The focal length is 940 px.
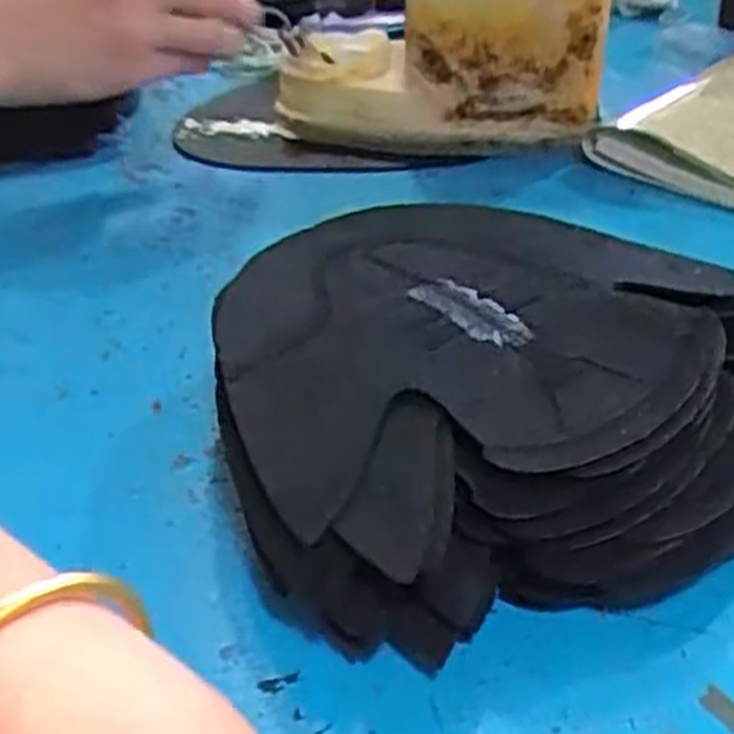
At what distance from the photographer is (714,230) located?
1.633 feet

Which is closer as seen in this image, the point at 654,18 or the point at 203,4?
the point at 203,4

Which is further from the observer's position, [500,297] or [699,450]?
[500,297]

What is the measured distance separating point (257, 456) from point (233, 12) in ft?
1.22

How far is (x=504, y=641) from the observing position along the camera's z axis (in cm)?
27.2

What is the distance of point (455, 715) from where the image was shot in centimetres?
25.5

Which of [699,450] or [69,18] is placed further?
[69,18]

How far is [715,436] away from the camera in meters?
0.29

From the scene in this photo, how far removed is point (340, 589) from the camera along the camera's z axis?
255 millimetres

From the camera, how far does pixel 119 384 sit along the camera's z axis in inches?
15.61

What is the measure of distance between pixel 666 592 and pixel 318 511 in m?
0.11

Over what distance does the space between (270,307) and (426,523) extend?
0.389ft

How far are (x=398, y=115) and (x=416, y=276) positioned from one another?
25.7 centimetres

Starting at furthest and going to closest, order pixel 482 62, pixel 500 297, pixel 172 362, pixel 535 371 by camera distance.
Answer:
pixel 482 62
pixel 172 362
pixel 500 297
pixel 535 371

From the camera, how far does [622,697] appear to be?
10.16 inches

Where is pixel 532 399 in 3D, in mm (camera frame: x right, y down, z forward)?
(50, 10, 283)

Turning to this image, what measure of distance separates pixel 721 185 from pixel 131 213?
31.9 centimetres

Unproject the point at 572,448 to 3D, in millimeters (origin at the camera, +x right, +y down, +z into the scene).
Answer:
(59, 23, 268)

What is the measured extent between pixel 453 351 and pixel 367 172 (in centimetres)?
28.0

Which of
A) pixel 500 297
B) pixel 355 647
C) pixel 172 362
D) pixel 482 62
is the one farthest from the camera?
pixel 482 62

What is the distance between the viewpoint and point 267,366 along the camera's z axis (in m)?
0.31

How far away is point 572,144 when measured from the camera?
1.841ft

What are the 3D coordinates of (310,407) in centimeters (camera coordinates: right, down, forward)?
(-1.7, 1.3, 29.2)
